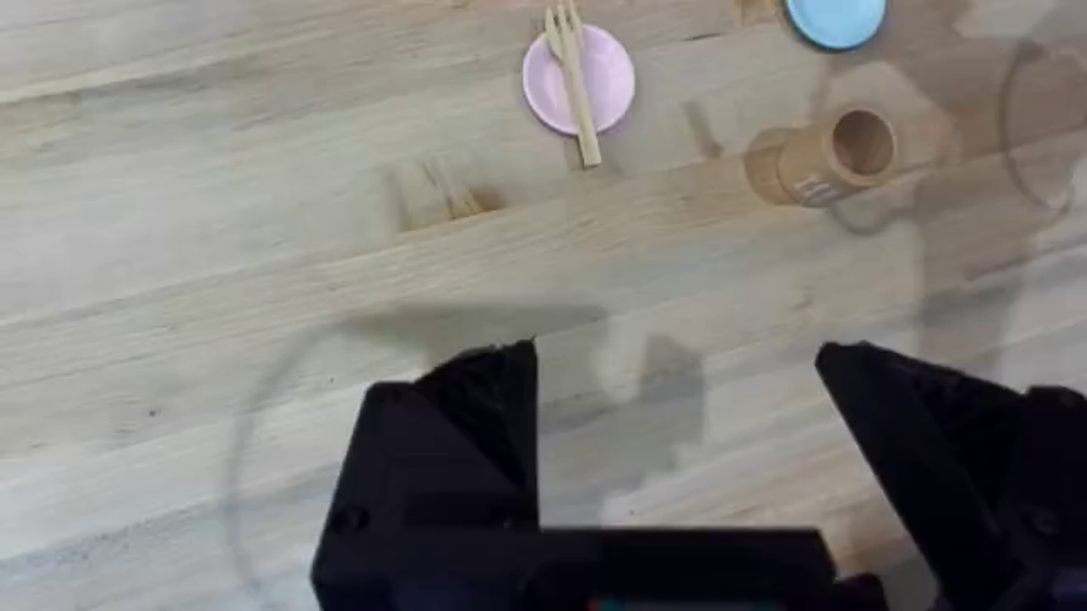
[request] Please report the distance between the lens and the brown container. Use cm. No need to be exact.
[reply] Approx. 40 centimetres
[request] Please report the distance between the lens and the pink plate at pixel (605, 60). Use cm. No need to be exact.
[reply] Approx. 44 centimetres
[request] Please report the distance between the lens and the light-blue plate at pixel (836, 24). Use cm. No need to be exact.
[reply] Approx. 46 centimetres
